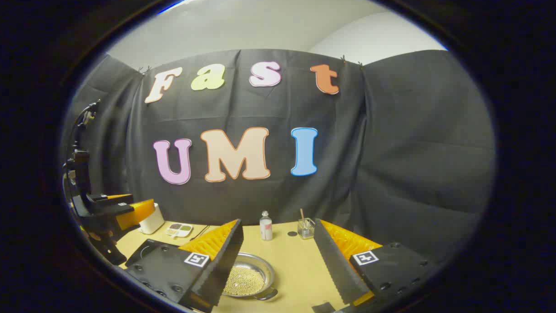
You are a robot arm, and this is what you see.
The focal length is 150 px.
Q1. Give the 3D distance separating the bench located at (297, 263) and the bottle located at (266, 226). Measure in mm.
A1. Approximately 256 millimeters.

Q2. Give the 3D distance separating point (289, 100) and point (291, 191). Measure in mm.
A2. Approximately 629 millimeters.

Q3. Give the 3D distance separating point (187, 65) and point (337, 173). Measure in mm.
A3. Approximately 1371 millimeters.

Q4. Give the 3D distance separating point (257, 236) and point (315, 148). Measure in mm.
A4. Approximately 675 millimeters.

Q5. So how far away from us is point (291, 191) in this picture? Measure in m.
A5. Its depth is about 0.867 meters.

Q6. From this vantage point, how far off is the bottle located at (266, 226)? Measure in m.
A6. Close to 0.626 meters.

